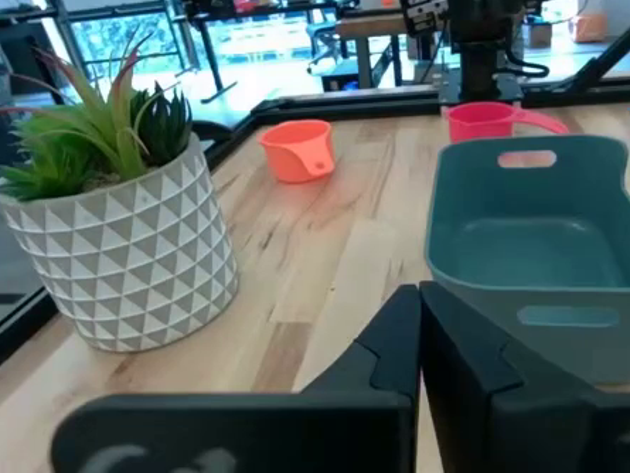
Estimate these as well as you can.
> Edge to edge, how wide is the orange cup at (289, 149)? Tell me briefly.
Measured across, the orange cup at (289, 149) comes to 0.076 m.
> Distance of the orange cup at (289, 149) from the lens? Tell me briefly.
Measured from the camera, the orange cup at (289, 149) is 0.527 m away.
